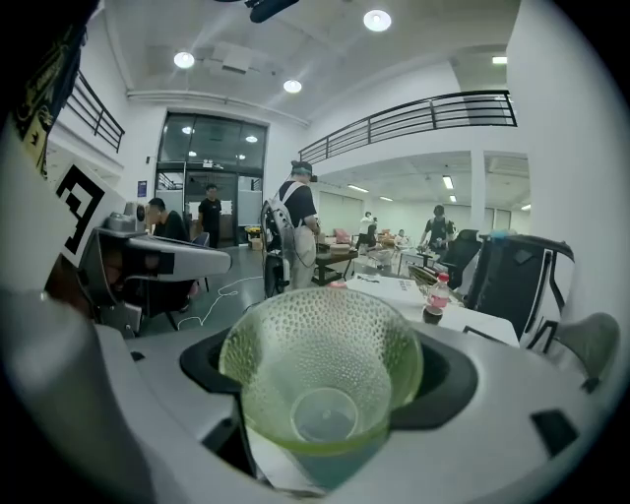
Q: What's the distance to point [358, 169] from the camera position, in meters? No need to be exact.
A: Approximately 3.57 meters.
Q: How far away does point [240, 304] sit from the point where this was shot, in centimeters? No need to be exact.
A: It's about 175 centimeters away.
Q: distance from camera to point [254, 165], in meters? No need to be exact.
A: Depth: 4.84 meters.
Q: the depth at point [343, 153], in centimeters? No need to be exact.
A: Estimated at 362 centimeters.
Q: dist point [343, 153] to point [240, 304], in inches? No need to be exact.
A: Approximately 164 inches.
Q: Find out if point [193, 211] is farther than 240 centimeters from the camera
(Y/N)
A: Y.
